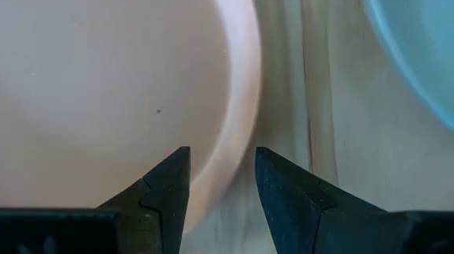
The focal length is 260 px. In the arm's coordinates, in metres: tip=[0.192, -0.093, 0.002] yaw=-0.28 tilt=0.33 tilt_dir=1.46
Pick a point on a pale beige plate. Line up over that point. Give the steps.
Pale beige plate: pixel (104, 57)
Spot straight below the gripper: (225, 152)
Error right in the picture ≈ -0.060 m
Error up in the picture ≈ 0.047 m
Picture right, in the arm's axes = (cos(yaw), sin(yaw)) = (cos(-0.28), sin(-0.28)) = (0.961, -0.276)
Picture up, in the arm's axes = (-sin(yaw), cos(yaw)) = (0.276, 0.961)
Move = error right · picture right + error up · picture up = -0.060 · (0.961, -0.276) + 0.047 · (0.276, 0.961) = (-0.045, 0.062) m
Target = tip + move = (0.192, -0.093) + (-0.045, 0.062) = (0.147, -0.031) m
Distance to move = √((-0.045)² + 0.062²) = 0.077 m
Already lined up (within 0.02 m)? 0.077 ≥ 0.02, so no
